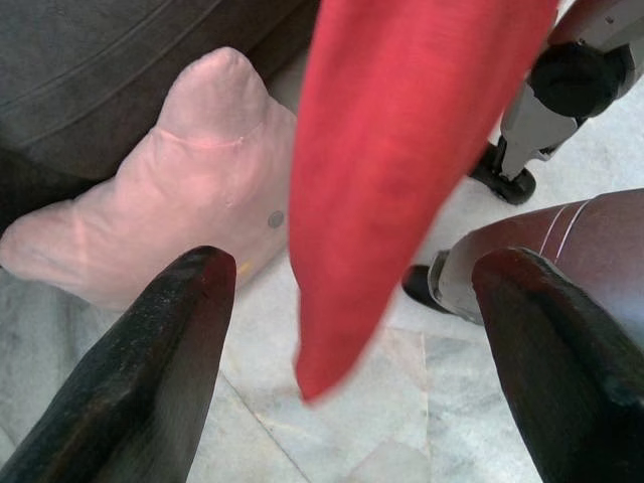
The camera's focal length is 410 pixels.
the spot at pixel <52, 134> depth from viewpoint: 43.7 centimeters.
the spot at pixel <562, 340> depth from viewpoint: 6.7 centimeters.
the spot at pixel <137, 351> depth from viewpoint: 6.0 centimeters.
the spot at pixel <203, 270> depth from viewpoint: 8.4 centimeters.
